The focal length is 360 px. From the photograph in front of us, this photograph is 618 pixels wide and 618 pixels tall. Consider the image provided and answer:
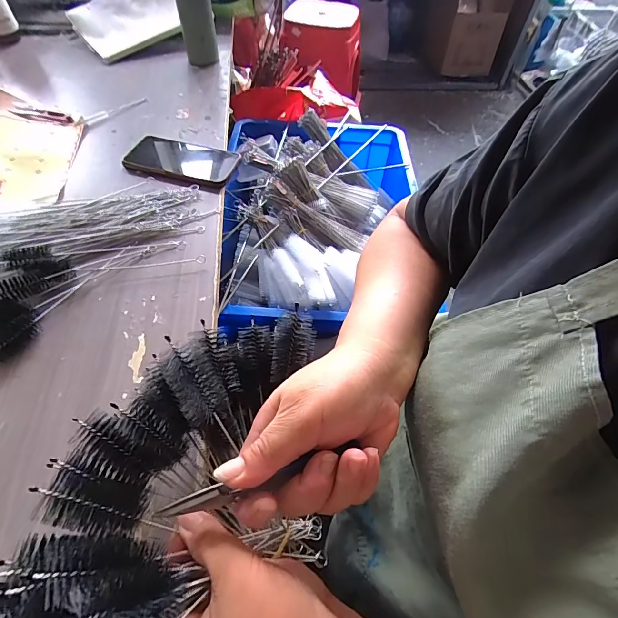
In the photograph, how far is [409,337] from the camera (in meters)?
0.261

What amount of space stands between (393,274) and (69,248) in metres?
0.364

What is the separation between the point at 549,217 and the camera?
8.08 inches

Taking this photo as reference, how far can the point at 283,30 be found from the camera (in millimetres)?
1363

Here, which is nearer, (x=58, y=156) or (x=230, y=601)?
(x=230, y=601)

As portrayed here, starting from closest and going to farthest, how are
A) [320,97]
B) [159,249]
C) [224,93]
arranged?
[159,249] < [224,93] < [320,97]

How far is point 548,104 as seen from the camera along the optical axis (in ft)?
0.714

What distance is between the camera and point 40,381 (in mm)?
343

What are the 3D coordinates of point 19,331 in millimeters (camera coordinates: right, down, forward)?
(-290, 23, 362)

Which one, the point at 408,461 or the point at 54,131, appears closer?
the point at 408,461

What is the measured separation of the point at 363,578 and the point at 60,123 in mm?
761

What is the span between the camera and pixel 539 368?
177 millimetres

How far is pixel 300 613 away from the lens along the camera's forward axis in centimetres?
18.0

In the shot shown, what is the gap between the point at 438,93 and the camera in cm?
209.6

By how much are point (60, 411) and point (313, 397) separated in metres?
0.267

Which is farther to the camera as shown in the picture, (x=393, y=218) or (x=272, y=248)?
(x=272, y=248)

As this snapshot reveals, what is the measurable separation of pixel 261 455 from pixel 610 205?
214mm

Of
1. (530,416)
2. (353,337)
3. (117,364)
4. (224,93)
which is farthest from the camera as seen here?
(224,93)

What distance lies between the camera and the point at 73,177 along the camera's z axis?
514 millimetres

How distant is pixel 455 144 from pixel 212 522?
2.113 metres

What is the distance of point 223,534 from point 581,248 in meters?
0.241

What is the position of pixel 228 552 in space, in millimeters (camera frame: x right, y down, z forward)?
(-43, 132, 196)

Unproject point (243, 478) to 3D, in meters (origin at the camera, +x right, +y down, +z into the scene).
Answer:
(-0.036, 0.092, 0.196)
